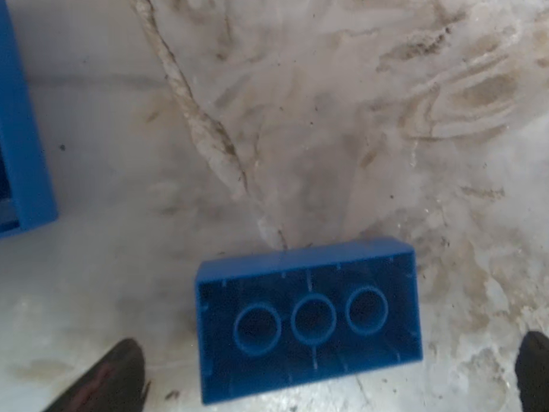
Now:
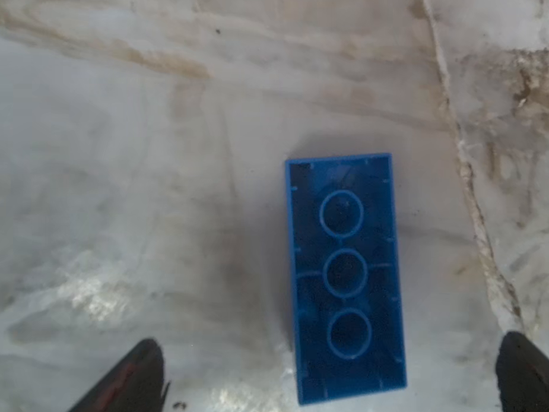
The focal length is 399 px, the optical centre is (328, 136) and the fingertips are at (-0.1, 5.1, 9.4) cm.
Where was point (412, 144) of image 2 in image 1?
out of view
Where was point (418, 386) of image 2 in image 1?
[117, 248]
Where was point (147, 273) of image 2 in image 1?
out of view
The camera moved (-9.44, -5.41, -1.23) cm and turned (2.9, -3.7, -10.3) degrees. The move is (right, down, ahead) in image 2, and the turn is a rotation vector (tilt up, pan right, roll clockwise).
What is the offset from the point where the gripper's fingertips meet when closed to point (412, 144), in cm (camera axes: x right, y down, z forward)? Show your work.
Same point in image 1: out of view, so can't triangulate
Depth ≈ 14.4 cm
Right of the camera = (x - centre x) × depth / focal length = (412 - 328) × 14.4 / 399 = 3.0 cm
Down from the camera = (y - centre y) × depth / focal length = (144 - 136) × 14.4 / 399 = 0.3 cm
From the fingertips = (right, down, depth) - fingertips = (3.0, 0.3, 14.4) - (-0.1, 5.1, 9.4) = (3.1, -4.8, 5.0) cm
Would closing now pinch that exact spot? no
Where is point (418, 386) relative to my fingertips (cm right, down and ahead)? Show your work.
Same point in image 1: (117, 248)
Lens distortion: small
Corrected for the turn = (117, 248) rotated by (-2.9, 3.7, 10.3) degrees = (129, 229)
Parallax in x = 129 - 418 = -289 px
Pixels from centre = 129 - 328 = -199 px
Depth = (focal length × move right - pixels from centre × move ahead) / parallax = (399 × (-9.44) - (-199) × (-1.23)) / (-289) = (-3766.56 - 244.77) / (-289) = -4011.33 / (-289) = 13.9 cm
Right of the camera ≈ 3.1 cm
Down from the camera ≈ 8.1 cm
From the fingertips = (right, down, depth) - fingertips = (3.1, 8.1, 13.9) - (-0.1, 5.1, 9.4) = (3.2, 3.0, 4.5) cm
Would closing now pinch that exact spot? no
